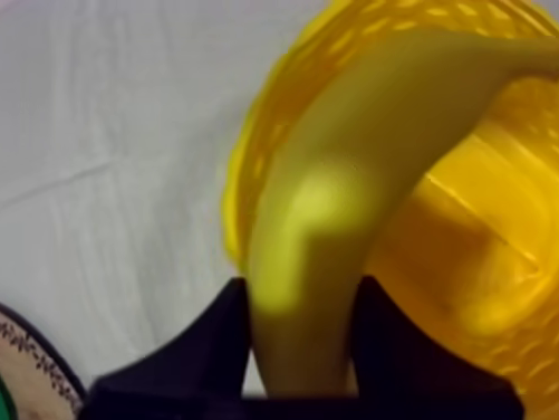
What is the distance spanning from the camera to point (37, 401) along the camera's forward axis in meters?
0.341

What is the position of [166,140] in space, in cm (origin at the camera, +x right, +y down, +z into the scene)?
(-8.3, -5.1, 30.7)

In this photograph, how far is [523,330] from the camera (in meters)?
0.244

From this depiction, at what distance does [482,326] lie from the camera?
0.259m

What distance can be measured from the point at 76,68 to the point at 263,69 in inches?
6.63

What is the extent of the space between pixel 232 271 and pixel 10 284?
0.750ft

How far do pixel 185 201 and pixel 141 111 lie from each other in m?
0.079

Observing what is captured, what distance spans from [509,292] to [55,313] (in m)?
0.359

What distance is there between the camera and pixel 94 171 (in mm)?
322

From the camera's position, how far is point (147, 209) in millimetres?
311

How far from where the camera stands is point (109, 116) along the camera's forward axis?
31.8 centimetres

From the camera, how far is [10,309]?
347mm

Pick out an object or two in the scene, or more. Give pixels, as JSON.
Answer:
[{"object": "banana", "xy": [377, 168]}]

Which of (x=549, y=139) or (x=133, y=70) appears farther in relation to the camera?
(x=133, y=70)

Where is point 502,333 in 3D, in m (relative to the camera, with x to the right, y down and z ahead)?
(0.147, 0.083, 0.253)

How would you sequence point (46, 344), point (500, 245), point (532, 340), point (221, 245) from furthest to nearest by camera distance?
point (46, 344) → point (221, 245) → point (500, 245) → point (532, 340)

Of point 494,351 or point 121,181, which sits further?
point 121,181

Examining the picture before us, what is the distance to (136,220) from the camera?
0.313 metres
